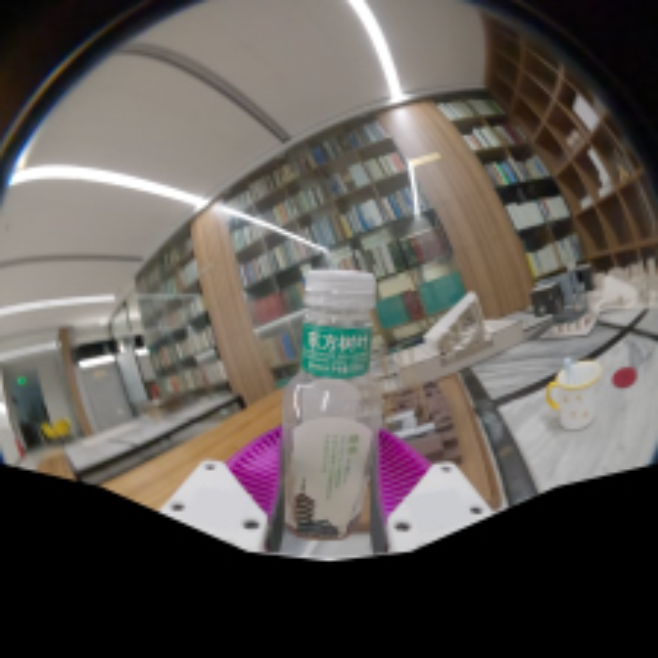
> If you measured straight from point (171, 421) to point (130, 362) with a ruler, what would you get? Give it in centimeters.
Around 542.0 cm
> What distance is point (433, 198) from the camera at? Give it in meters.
Around 2.118 m
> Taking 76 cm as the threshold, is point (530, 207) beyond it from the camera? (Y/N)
Y
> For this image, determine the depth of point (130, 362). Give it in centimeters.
Around 528.2 cm
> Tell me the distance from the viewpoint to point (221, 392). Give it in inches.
Around 130.9 in
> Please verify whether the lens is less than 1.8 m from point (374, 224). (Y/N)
N
